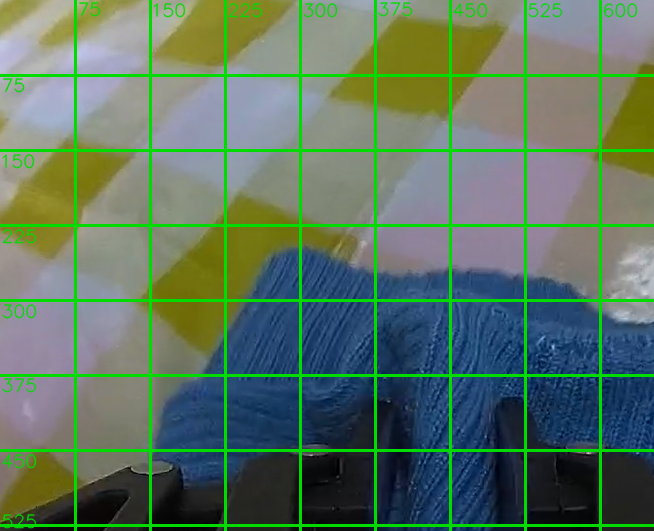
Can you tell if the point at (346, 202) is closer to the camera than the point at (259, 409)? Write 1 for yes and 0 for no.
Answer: 0
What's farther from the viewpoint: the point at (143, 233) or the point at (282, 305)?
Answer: The point at (143, 233), by depth.
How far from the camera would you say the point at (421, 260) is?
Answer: 8.7 in.
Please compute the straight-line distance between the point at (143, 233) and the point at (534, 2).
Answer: That's roughly 7.3 in.
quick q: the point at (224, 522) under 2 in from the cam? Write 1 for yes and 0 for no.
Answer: 0
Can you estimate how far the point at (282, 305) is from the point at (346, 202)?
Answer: It's about 3.5 in.
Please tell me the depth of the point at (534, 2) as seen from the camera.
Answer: About 11.2 in.
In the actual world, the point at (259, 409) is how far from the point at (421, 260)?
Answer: Estimated: 3.7 in.
